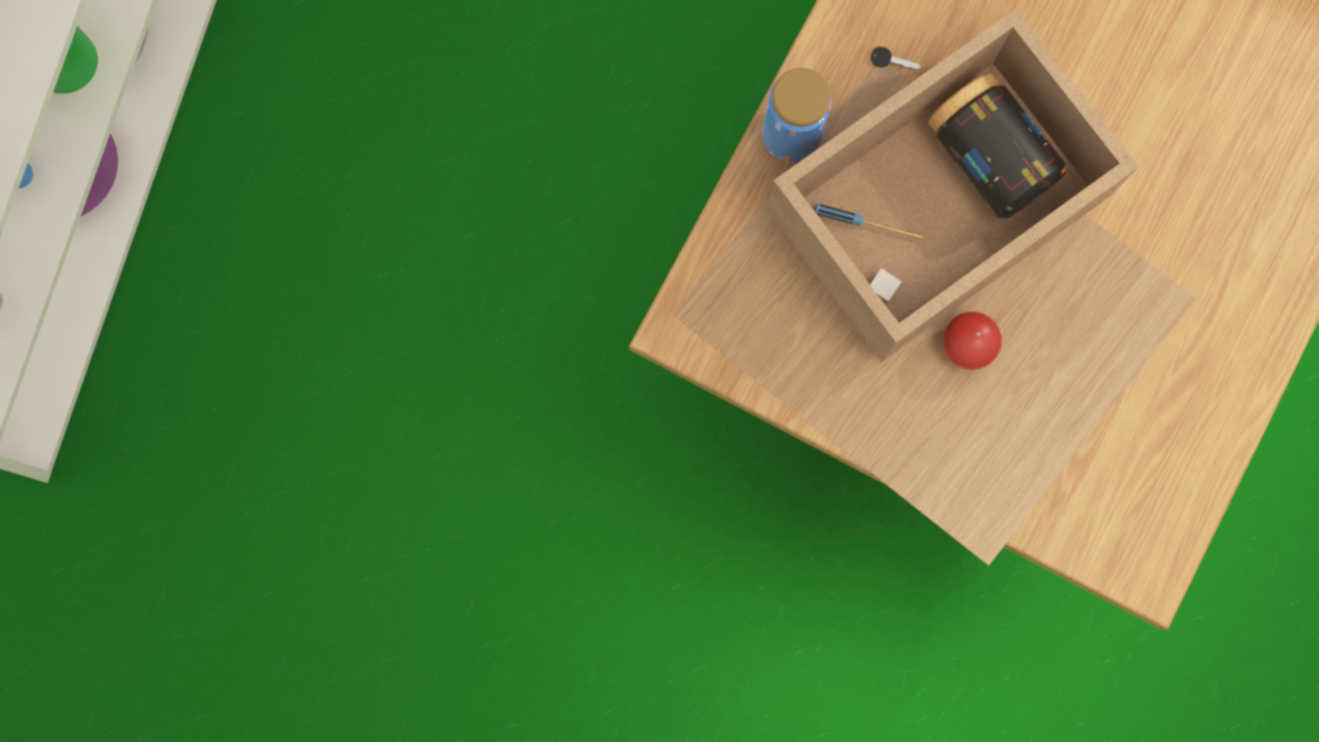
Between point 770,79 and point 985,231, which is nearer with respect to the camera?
point 985,231

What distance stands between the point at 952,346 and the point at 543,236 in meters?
1.003

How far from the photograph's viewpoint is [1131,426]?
196.9 centimetres

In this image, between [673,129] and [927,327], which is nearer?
[927,327]

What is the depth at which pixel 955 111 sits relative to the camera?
1.937 meters

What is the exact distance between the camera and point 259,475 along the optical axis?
9.032 ft

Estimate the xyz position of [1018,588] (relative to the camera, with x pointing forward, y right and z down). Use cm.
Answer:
(272.9, 51.2, 31.1)

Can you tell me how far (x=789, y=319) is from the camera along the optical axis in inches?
78.13

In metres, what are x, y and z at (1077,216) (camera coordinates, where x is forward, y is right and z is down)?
(1.942, 0.424, -0.157)

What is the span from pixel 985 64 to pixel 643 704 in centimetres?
112.1

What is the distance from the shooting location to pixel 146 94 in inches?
111.11

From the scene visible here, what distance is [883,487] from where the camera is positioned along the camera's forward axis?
108.31 inches

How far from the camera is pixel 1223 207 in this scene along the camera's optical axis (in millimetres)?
2004

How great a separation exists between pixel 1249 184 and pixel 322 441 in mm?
1370

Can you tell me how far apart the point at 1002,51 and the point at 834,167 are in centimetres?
21.5

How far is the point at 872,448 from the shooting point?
196.4 cm
